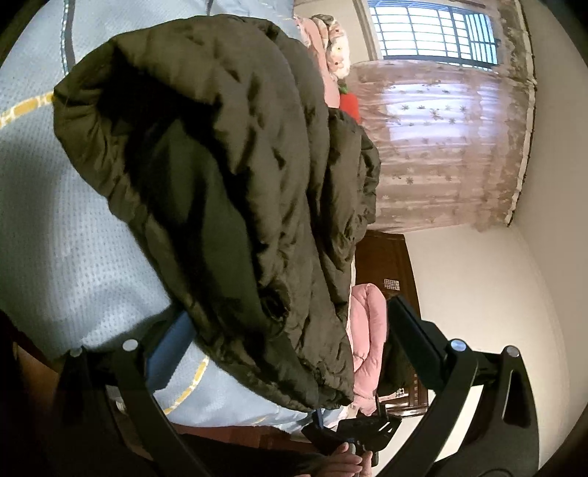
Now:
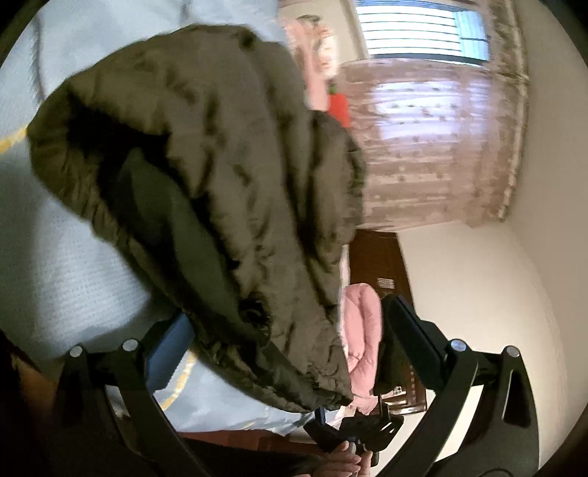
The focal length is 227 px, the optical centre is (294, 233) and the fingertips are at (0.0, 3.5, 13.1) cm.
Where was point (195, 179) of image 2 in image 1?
[237, 155]
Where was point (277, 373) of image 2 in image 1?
[283, 370]
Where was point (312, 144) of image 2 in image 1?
[329, 139]
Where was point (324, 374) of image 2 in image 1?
[331, 371]
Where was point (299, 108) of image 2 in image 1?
[320, 102]
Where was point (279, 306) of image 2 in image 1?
[297, 297]
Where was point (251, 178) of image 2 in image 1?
[285, 161]
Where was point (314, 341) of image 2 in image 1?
[326, 336]
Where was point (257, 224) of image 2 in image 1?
[283, 210]
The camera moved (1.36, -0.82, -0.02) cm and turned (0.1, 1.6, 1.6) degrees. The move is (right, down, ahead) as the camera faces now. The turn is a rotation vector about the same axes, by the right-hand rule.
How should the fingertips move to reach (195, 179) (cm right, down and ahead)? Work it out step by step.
Match in image 1: (237, 155)
Lens distortion: too large to triangulate
Depth by eye ≈ 7.3 cm
Right of the camera ≈ -3.5 cm
Down from the camera ≈ -1.9 cm
From the fingertips = (right, down, depth) - fingertips = (-3.5, -1.9, 7.3) - (0.0, 3.5, 13.1) = (-3.5, -5.4, -5.8) cm
Between the fingers? no
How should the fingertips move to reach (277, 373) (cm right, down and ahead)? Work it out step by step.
Match in image 1: (283, 370)
Lens distortion: too large to triangulate
Depth by eye ≈ 17.5 cm
Right of the camera ≈ -1.5 cm
Down from the camera ≈ 12.7 cm
From the fingertips = (right, down, depth) - fingertips = (-1.5, 12.7, 17.5) - (0.0, 3.5, 13.1) = (-1.5, 9.2, 4.4) cm
Between the fingers? no
